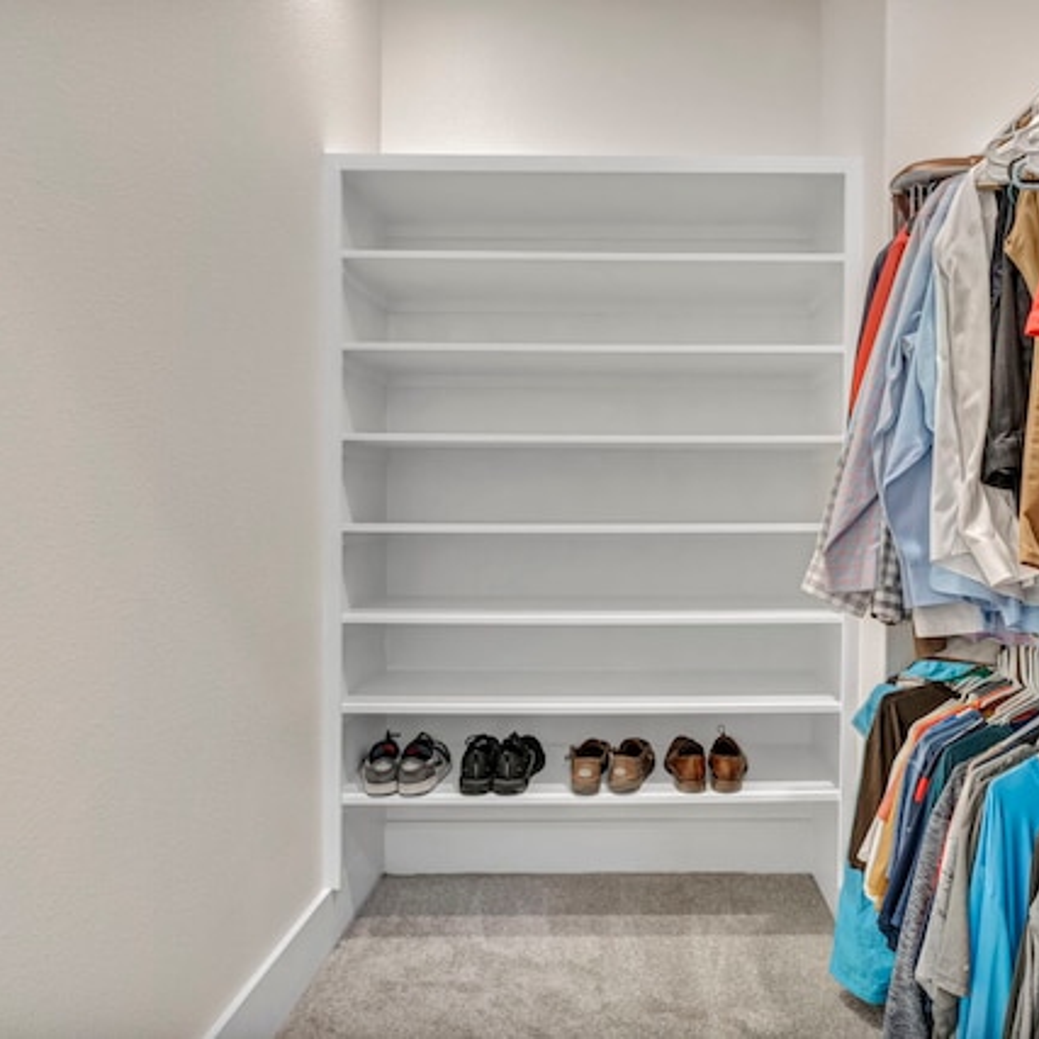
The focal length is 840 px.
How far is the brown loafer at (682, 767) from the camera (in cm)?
214.3
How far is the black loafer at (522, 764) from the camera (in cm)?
212.7
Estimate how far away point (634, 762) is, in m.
2.139
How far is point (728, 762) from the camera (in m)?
2.115
